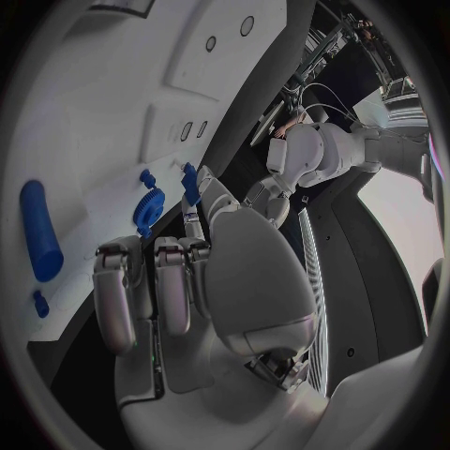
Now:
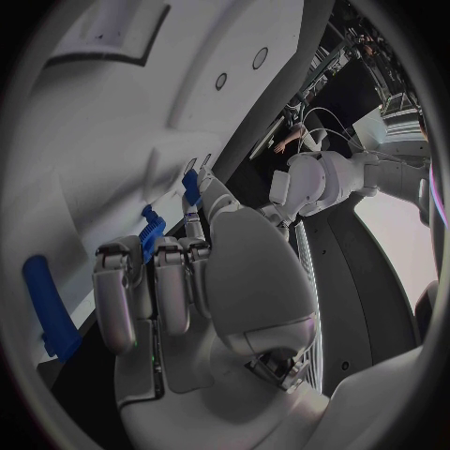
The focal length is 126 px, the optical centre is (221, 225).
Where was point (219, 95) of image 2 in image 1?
[211, 57]
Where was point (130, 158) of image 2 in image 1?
[129, 109]
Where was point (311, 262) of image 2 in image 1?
[315, 247]
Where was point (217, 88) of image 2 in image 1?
[208, 50]
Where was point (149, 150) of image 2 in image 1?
[146, 106]
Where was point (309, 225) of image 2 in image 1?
[313, 211]
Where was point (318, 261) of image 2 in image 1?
[322, 247]
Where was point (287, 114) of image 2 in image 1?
[286, 99]
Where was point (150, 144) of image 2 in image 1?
[147, 99]
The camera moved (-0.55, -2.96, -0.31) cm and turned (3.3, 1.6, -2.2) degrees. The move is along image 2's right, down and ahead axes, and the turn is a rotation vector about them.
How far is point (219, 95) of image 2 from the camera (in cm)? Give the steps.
Match in image 1: (211, 57)
Lens distortion: too large to triangulate
Depth by eye ≈ 8.5 cm
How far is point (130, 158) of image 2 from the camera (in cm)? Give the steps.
Match in image 1: (129, 109)
Lens distortion: too large to triangulate
Depth by eye ≈ 6.5 cm
